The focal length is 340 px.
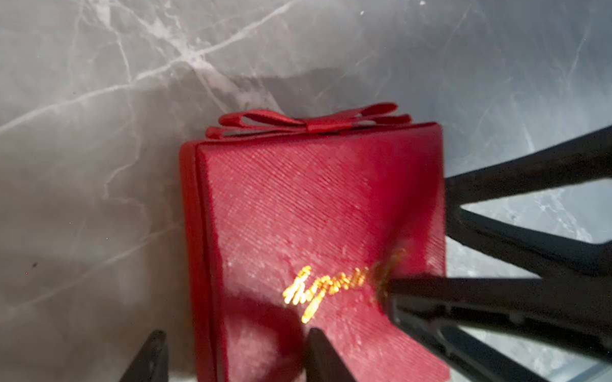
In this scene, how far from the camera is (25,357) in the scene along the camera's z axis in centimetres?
9.2

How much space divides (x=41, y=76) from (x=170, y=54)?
0.04 metres

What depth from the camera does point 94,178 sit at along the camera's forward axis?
3.78 inches

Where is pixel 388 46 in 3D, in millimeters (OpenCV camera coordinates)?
(35, -60, 156)

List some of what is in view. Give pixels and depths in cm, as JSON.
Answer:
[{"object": "red jewelry box", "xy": [315, 224], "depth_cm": 10.0}]

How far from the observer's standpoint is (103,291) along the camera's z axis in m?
0.10

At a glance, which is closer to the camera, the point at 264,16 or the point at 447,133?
the point at 264,16

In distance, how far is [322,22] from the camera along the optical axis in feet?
0.44

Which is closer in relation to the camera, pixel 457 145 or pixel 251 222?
pixel 251 222

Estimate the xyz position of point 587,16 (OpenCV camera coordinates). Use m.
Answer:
(0.170, -0.103, 0.241)

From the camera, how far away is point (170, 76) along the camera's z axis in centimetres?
10.5

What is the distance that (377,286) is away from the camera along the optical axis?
0.380 ft

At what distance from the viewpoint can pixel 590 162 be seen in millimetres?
122

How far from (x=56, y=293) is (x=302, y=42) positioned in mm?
118

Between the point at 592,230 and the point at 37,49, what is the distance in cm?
32.5

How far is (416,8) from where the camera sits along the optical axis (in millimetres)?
162

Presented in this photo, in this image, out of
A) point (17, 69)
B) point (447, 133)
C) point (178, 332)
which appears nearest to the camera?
point (17, 69)

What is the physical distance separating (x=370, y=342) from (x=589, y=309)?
0.178ft
